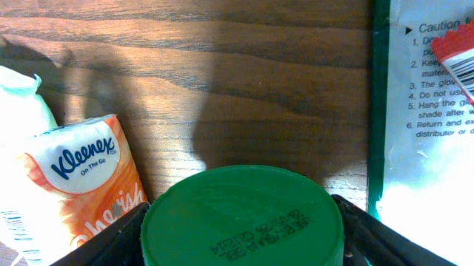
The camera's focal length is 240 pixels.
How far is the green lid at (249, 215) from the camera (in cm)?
7.5
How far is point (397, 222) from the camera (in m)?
0.10
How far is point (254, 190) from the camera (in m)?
0.08
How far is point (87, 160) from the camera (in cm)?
9.7
